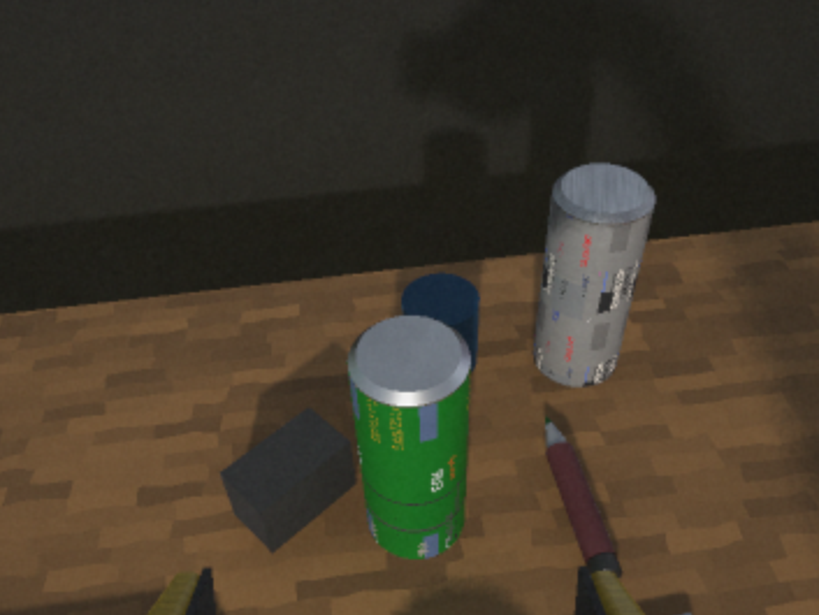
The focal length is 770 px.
Measured at the fingertips, my distance to the block is 270 mm.
The off-center distance of the can at <590, 272> from the gripper centerline is 105 mm right.
The sideways correction needed to align the end effector with the cylinder at <446, 305> is 32 mm right.
The lateral move that lines the hand up with the can at <411, 432> is 8 mm right.
The distance separating the surface at <504, 613> from the fingertips is 272 mm.
Along the tool axis, the cylinder at <446, 305> sits beyond the tool tip by 335 mm.
The marker at <581, 504> sits 294 mm from the gripper's fingertips.
With respect to the gripper tips, the lateral displacement of the surface at <358, 597> is 18 mm left.
